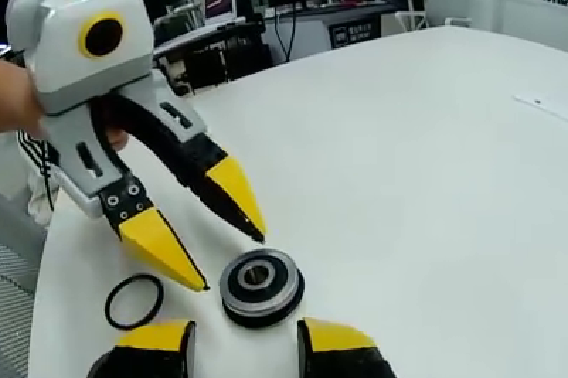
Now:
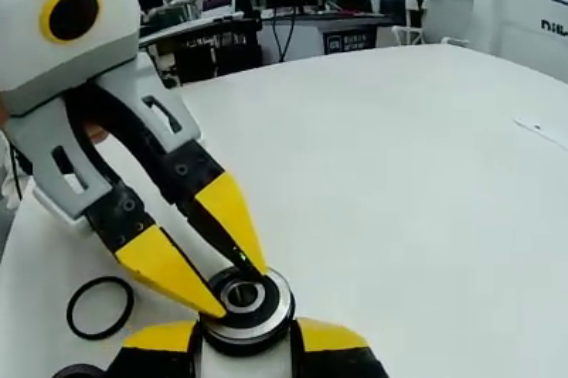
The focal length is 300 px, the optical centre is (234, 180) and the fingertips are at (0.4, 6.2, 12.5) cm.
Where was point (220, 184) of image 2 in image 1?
[225, 165]
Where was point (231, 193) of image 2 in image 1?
[235, 172]
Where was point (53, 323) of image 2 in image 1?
[92, 318]
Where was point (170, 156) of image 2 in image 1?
[184, 145]
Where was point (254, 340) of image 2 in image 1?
[265, 312]
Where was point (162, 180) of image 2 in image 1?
[177, 167]
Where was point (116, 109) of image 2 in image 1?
[137, 113]
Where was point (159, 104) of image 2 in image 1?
[173, 108]
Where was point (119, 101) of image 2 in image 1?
[139, 105]
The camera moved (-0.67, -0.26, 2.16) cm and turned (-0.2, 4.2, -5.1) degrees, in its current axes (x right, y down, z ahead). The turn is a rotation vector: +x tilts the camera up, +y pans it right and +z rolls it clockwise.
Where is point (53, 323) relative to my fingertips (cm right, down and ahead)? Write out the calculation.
In image 1: (92, 318)
Lens distortion: too large to triangulate
Estimated depth ~ 13.8 cm
Right of the camera ~ -10.7 cm
Down from the camera ~ 8.5 cm
From the fingertips = (right, down, depth) - fingertips = (-10.7, 8.5, 13.8) - (0.4, 6.2, 12.5) = (-11.1, 2.3, 1.3) cm
Between the fingers? no
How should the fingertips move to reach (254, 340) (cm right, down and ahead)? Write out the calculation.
In image 1: (265, 312)
Lens distortion: too large to triangulate
Estimated depth ~ 10.8 cm
Right of the camera ~ 0.8 cm
Down from the camera ~ 6.5 cm
From the fingertips = (right, down, depth) - fingertips = (0.8, 6.5, 10.8) - (0.4, 6.2, 12.5) = (0.4, 0.3, -1.7) cm
Between the fingers? yes
